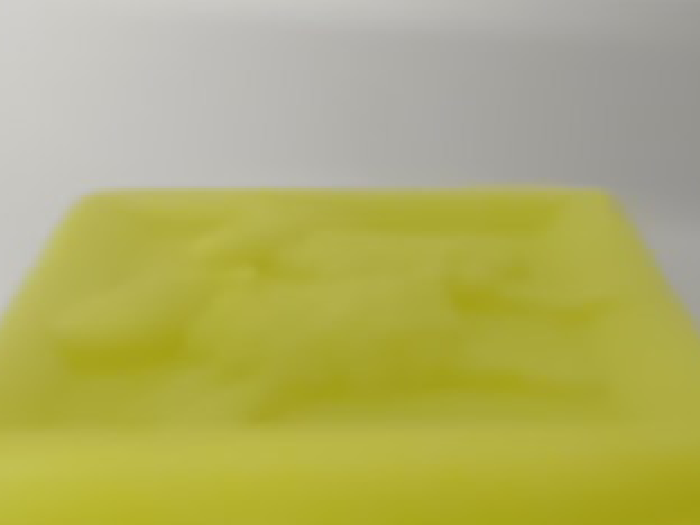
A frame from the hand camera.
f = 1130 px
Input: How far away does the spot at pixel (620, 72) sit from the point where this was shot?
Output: about 27.8 centimetres
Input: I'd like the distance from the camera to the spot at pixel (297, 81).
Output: about 27.9 centimetres
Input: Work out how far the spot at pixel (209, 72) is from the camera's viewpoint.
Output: about 27.8 centimetres
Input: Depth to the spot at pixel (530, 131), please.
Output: about 28.3 centimetres
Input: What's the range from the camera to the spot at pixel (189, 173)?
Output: about 28.8 centimetres
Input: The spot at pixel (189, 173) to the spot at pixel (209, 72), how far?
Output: about 2.7 centimetres
